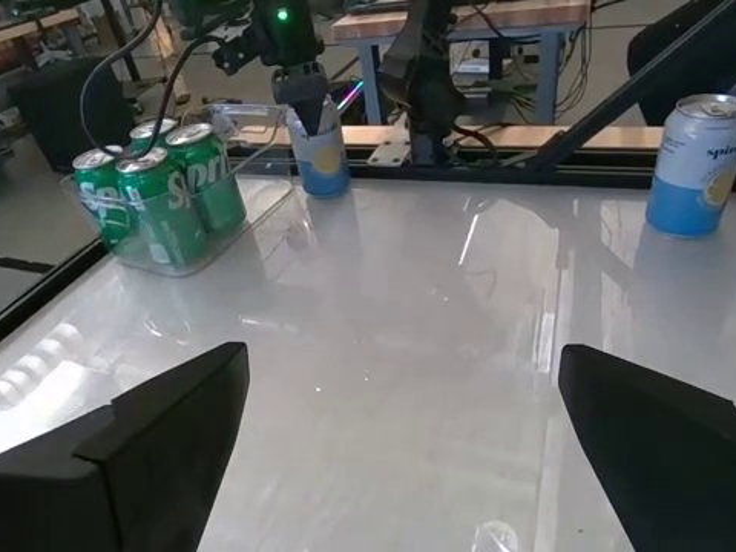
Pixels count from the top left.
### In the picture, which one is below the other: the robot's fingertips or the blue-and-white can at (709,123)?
The robot's fingertips.

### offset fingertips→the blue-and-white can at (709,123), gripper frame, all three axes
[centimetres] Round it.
28cm right, 4cm up and 35cm forward.

